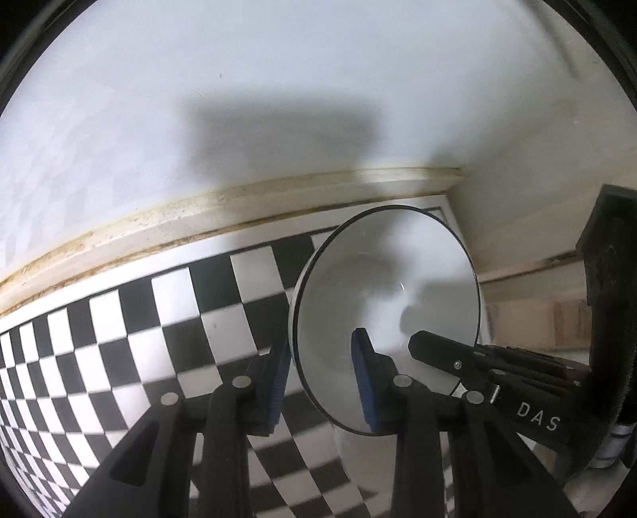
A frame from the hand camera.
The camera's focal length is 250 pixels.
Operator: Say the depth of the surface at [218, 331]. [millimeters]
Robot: Approximately 180 millimeters.
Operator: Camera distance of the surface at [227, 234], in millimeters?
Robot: Depth: 195 millimeters.
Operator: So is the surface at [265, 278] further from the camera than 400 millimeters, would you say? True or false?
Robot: False.
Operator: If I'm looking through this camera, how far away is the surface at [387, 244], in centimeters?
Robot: Estimated at 15.2 centimeters.
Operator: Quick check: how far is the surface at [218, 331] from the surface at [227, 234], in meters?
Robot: About 0.081 meters apart.
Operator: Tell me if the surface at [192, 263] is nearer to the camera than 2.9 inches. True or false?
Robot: False.
